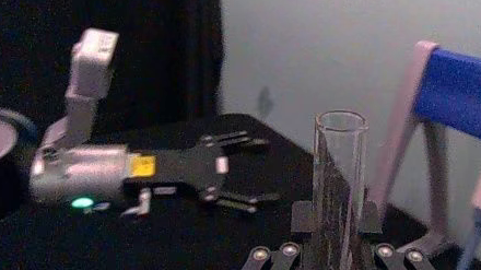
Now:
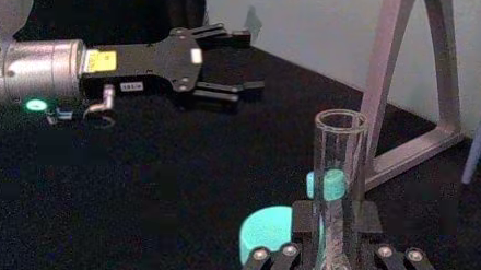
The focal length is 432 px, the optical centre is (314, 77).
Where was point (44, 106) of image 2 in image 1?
[88, 203]
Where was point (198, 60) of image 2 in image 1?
[223, 170]
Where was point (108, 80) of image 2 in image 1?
[146, 184]
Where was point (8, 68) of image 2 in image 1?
[65, 171]
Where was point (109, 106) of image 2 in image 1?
[146, 210]
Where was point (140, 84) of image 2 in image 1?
[172, 189]
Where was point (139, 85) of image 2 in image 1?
[171, 190]
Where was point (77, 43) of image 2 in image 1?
[123, 149]
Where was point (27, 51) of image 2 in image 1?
[83, 158]
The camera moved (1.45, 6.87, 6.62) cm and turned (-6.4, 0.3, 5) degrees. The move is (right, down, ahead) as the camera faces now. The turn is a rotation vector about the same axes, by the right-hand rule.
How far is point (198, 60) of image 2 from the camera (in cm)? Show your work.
Same point in image 1: (223, 170)
Lens distortion: small
Without the rotation = (223, 170) rotated by (6.4, -0.3, -5) degrees = (229, 128)
Parallax in y = 128 - 60 = 68 px
Pixels from centre = 128 - 77 = 51 px
Depth = (focal length * move down - pixels from centre * move ahead) / parallax = (432 * 6.87 - 51 * 6.62) / 68 = (2967.84 - 337.62) / 68 = 2630.22 / 68 = 38.7 cm
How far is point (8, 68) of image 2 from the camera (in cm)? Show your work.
Same point in image 1: (65, 171)
Lens distortion: small
Without the rotation = (65, 171) rotated by (6.4, -0.3, -5) degrees = (74, 143)
Parallax in y = 143 - 68 = 75 px
Pixels from centre = 143 - 77 = 66 px
Depth = (focal length * move down - pixels from centre * move ahead) / parallax = (432 * 6.87 - 66 * 6.62) / 75 = (2967.84 - 436.92) / 75 = 2530.92 / 75 = 33.7 cm
